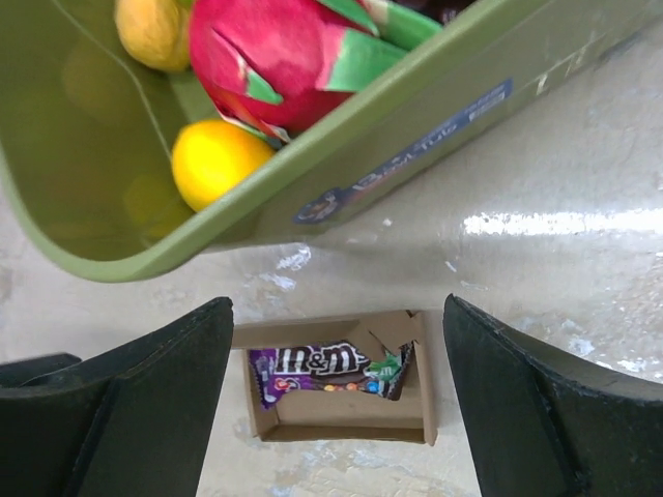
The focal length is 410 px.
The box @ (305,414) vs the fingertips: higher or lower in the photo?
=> Lower.
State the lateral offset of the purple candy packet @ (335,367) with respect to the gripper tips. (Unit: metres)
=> Left 0.002 meters.
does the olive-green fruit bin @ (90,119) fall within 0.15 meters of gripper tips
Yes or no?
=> No.
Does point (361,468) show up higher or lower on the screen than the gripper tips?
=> Lower.
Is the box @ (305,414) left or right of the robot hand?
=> Left.
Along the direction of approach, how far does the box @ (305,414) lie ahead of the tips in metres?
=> Roughly 0.024 meters.
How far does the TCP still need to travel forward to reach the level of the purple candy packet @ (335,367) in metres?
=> Roughly 0.035 meters.
